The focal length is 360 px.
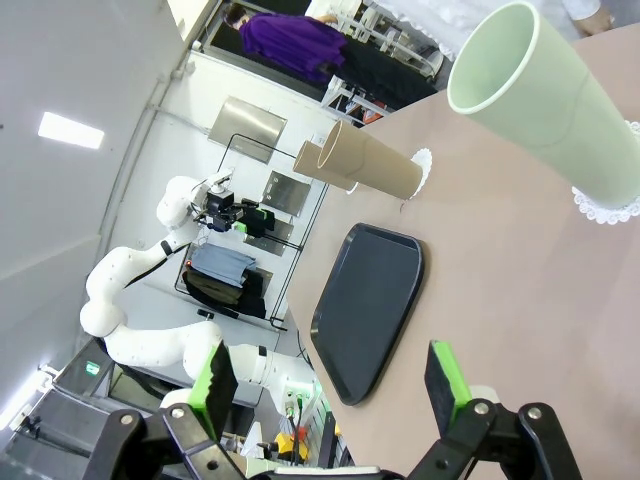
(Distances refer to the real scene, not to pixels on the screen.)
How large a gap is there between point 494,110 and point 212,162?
4.22m

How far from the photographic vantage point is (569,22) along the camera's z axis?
469 millimetres

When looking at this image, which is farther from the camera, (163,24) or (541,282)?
(163,24)

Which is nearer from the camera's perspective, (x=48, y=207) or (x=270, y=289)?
(x=48, y=207)

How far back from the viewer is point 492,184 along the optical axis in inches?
15.31

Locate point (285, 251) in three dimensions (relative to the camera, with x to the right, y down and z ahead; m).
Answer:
(-0.479, 0.018, 4.355)

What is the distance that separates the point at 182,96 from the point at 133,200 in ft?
4.52

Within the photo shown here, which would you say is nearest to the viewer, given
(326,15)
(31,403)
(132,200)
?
(326,15)

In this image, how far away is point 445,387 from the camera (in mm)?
111

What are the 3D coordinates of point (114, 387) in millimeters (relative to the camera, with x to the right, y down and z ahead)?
(-2906, 1896, 4180)

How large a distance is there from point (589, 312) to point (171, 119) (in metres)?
4.48

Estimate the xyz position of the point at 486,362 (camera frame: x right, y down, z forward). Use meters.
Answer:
(0.150, 0.105, 0.305)

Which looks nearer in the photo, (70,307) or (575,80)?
(575,80)

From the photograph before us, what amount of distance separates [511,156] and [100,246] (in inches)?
169.00

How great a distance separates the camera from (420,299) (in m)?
0.45

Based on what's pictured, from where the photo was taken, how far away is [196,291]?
389.9cm

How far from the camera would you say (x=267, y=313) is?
438.6cm

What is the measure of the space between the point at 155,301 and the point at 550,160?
176.35 inches

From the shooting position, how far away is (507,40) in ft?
0.65

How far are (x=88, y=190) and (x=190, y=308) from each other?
1.86m

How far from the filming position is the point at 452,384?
106mm

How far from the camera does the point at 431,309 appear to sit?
0.42 meters

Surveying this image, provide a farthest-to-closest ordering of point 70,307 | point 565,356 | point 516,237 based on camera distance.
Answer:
point 70,307, point 516,237, point 565,356
